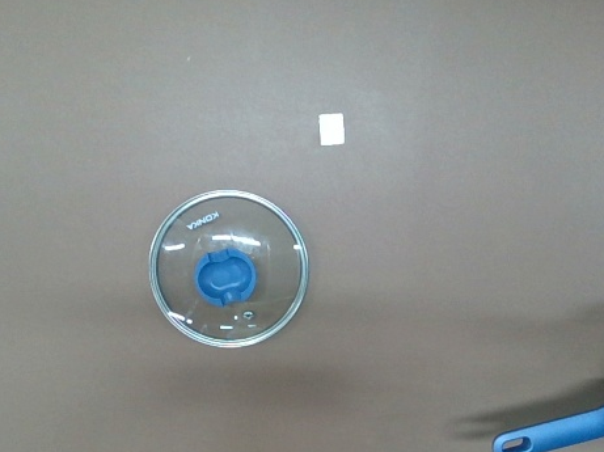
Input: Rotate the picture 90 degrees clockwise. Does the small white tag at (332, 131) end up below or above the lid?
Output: Below.
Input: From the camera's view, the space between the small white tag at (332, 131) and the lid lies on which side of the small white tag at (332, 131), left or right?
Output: Left.
